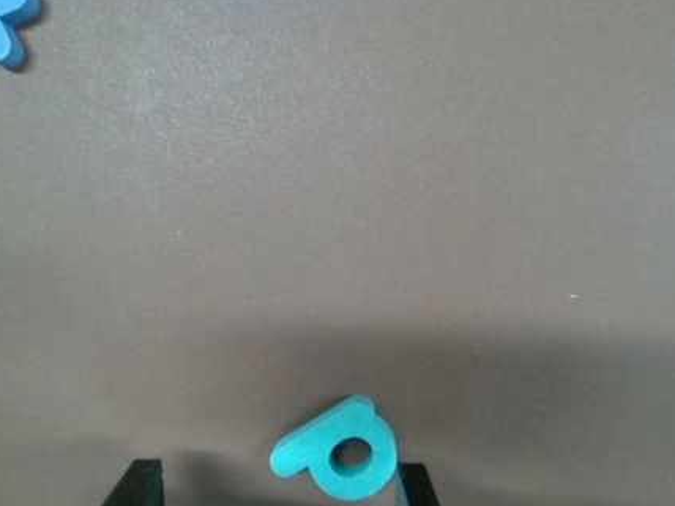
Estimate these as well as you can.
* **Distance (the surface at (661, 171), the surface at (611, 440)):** 3.0 in
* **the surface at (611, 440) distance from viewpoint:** 6.7 in
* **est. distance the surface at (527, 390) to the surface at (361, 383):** 1.8 in
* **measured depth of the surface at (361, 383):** 6.7 in
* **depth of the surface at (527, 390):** 6.7 in
